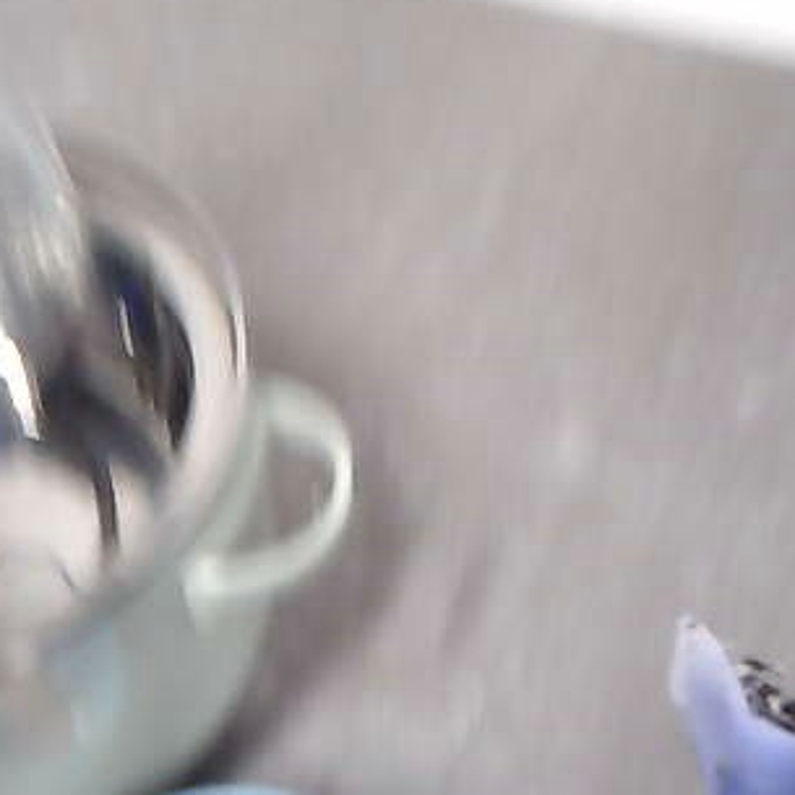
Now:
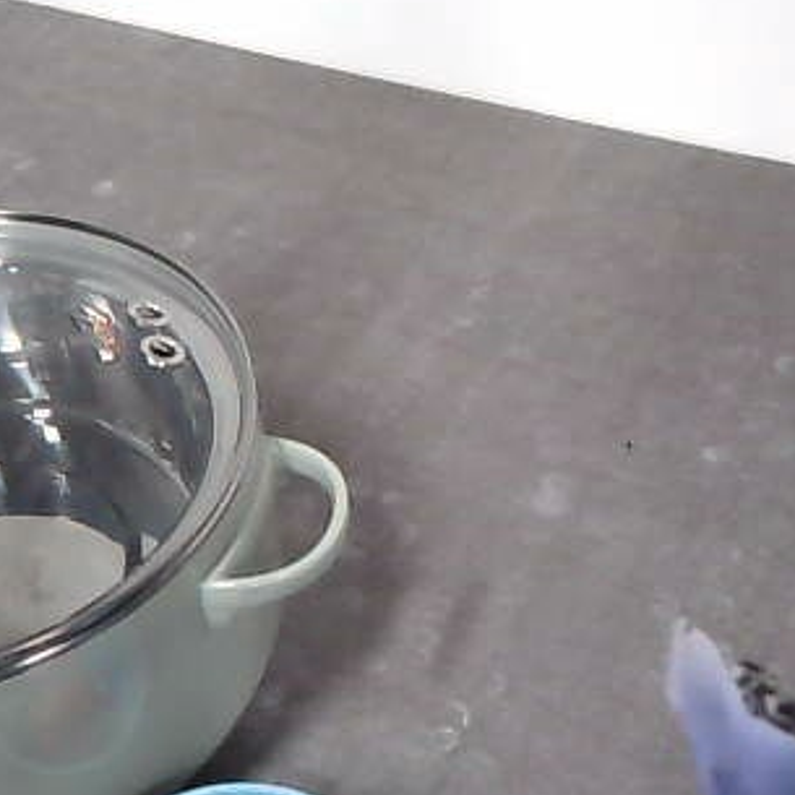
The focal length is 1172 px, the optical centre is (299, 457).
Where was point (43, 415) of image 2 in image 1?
[3, 363]
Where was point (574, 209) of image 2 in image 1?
[596, 111]
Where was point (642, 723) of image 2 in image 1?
[673, 705]
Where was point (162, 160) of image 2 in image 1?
[138, 54]
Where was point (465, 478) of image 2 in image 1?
[476, 423]
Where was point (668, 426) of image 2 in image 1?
[700, 362]
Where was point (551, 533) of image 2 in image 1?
[571, 486]
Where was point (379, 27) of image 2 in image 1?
out of view
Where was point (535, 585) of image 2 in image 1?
[554, 546]
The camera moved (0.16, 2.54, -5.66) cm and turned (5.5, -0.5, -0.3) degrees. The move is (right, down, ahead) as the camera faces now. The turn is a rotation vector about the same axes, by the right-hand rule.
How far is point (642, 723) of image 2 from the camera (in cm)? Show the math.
Same point in image 1: (673, 705)
Lens distortion: small
Without the rotation = (673, 705) rotated by (-5.5, 0.5, 0.3) degrees = (692, 828)
Disparity in y = 828 − 723 = 105 px
Pixels from centre = 828 − 457 = 371 px
Depth = (focal length × move down − pixels from centre × move ahead) ÷ disparity = (1172 × 2.54 − 371 × (-5.66)) ÷ 105 = (2976.88 − (-2099.86)) ÷ 105 = 5076.74 ÷ 105 = 48.3 cm
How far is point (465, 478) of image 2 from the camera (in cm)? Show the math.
Same point in image 1: (476, 423)
Lens distortion: small
Without the rotation = (476, 423) rotated by (-5.5, 0.5, 0.3) degrees = (487, 537)
Disparity in y = 537 − 478 = 59 px
Pixels from centre = 537 − 457 = 80 px
Depth = (focal length × move down − pixels from centre × move ahead) ÷ disparity = (1172 × 2.54 − 80 × (-5.66)) ÷ 59 = (2976.88 − (-452.8)) ÷ 59 = 3429.68 ÷ 59 = 58.1 cm
